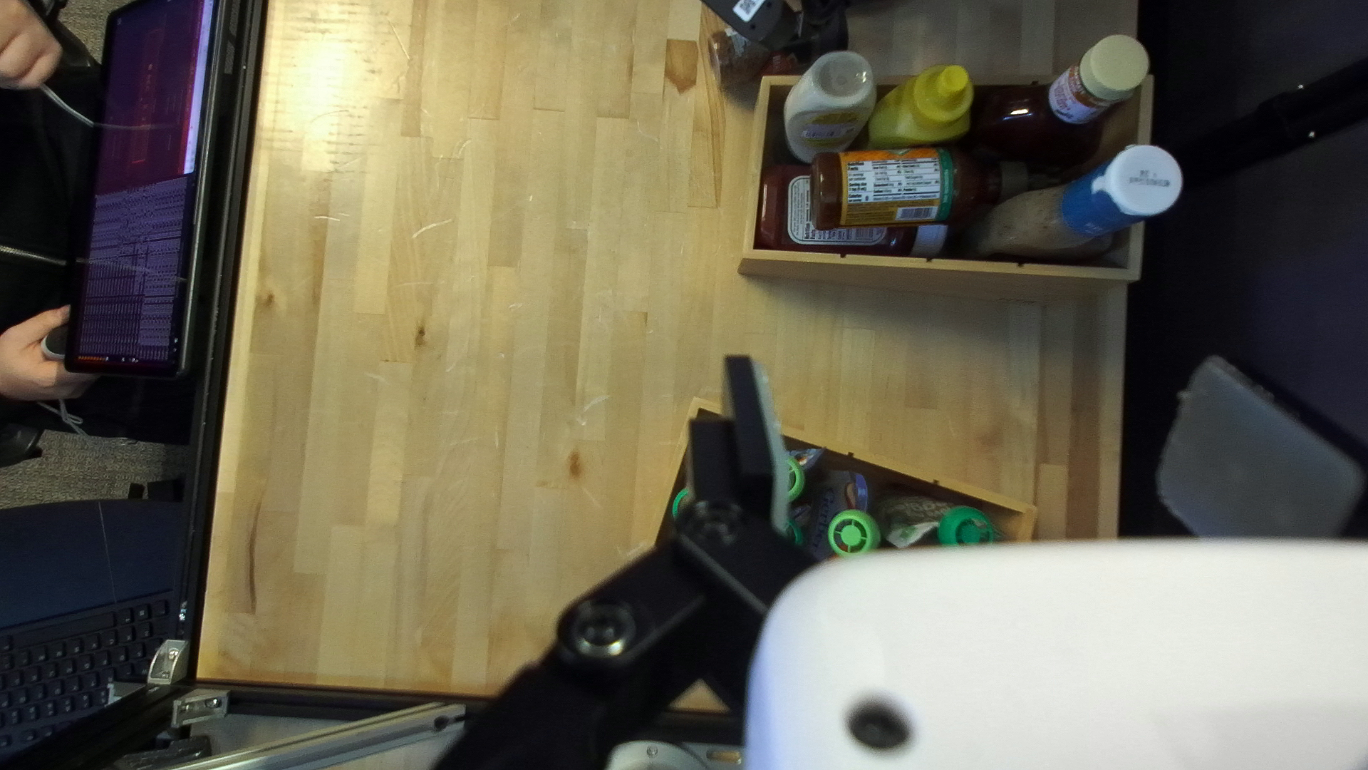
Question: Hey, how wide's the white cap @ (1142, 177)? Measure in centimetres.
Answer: 4.3 cm

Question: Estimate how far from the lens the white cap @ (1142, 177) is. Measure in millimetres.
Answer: 427 mm

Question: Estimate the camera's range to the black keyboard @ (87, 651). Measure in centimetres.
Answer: 80.2 cm

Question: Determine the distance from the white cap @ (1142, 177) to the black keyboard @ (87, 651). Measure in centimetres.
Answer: 105.3 cm

